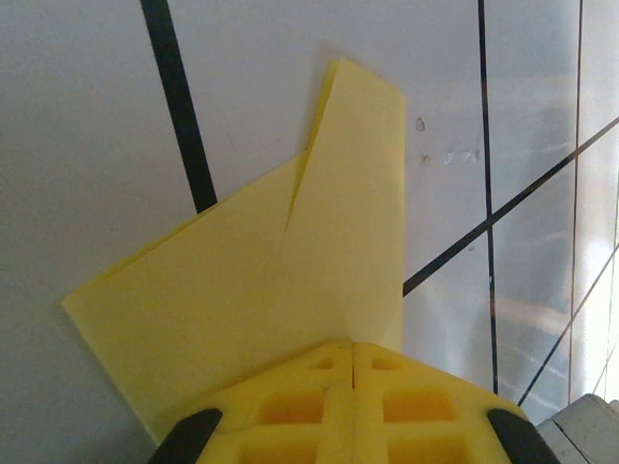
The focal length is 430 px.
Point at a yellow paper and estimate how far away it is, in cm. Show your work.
Pixel: (290, 268)
Endpoints: (134, 409), (402, 177)
Span in pixels = √((402 - 134)² + (409 - 177)²) = 354 px
Actual span ≈ 7.3 cm
Distance from the camera = focal length × actual span / span in pixels = 430 × 7.3 / 354 = 8.9 cm
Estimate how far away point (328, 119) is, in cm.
8.6
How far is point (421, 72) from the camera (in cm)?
10.8
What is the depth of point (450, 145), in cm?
12.2
